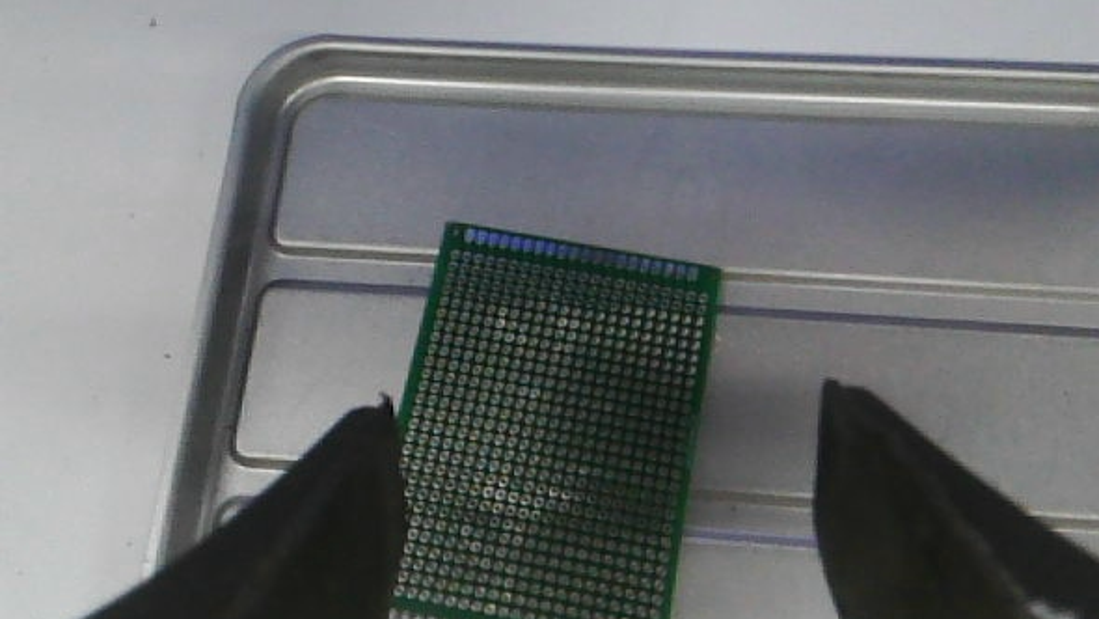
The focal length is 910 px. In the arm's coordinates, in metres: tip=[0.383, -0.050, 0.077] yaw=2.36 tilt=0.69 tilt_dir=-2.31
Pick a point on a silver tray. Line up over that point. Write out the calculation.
Silver tray: at (958, 237)
Going straight down, the gripper lands at: (624, 490)
Error right in the picture ≈ 0.072 m
Error up in the picture ≈ 0.051 m
Picture right, in the arm's axes = (cos(yaw), sin(yaw)) = (cos(2.36), sin(2.36)) = (-0.710, 0.704)
Picture up, in the arm's axes = (-sin(yaw), cos(yaw)) = (-0.704, -0.710)
Move = error right × picture right + error up × picture up = 0.072 × (-0.710, 0.704) + 0.051 × (-0.704, -0.710) = (-0.087, 0.014) m
Goal = tip + move = (0.383, -0.050) + (-0.087, 0.014) = (0.296, -0.036) m
Length of the move = √((-0.087)² + 0.014²) = 0.088 m
Already lined up (within 0.02 m)? 0.088 ≥ 0.02, so no
